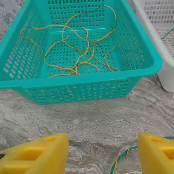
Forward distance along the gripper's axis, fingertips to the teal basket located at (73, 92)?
5.6 in
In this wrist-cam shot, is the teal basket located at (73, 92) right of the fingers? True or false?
false
